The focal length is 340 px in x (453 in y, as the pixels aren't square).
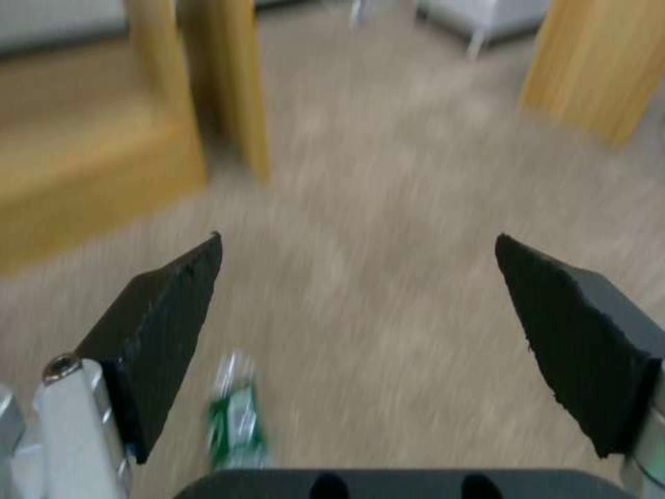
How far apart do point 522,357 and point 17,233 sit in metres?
0.728

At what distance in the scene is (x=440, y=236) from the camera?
62.0 centimetres

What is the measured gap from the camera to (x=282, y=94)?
96.8 cm

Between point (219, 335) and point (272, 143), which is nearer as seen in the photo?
point (219, 335)

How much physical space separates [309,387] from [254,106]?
361 mm

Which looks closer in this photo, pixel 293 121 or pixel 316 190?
pixel 316 190

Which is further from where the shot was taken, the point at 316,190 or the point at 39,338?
the point at 316,190

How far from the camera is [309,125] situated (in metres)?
0.861

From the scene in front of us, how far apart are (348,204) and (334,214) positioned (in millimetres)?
39

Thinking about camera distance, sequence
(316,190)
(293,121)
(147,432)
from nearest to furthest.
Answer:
1. (147,432)
2. (316,190)
3. (293,121)

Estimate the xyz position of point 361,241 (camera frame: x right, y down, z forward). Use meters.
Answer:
(0.050, -0.012, 0.607)

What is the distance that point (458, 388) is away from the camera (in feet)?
1.445

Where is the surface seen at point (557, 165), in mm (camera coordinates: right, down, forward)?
(527, -149, 785)

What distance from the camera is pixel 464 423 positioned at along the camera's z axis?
1.358 feet

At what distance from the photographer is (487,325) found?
0.503 m

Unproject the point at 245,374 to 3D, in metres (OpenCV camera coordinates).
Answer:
(-0.117, 0.124, 0.449)

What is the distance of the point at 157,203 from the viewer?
60.0 centimetres

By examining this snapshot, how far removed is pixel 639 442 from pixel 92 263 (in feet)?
2.189

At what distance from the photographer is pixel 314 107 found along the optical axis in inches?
36.29

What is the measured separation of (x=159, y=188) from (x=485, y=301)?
56.3 centimetres

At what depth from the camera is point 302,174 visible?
727 millimetres

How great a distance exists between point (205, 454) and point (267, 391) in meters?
0.088

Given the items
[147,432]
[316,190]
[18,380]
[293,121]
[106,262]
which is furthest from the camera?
[293,121]
